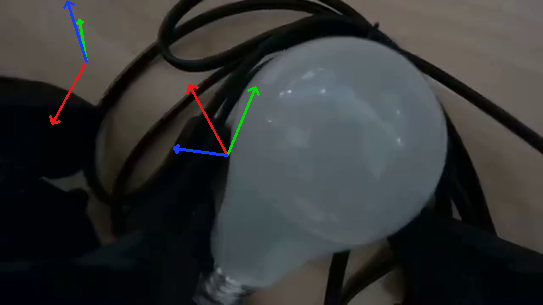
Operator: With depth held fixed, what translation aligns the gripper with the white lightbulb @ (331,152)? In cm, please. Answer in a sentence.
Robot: The offset is 0.4 centimeters right and 3.3 centimeters up.
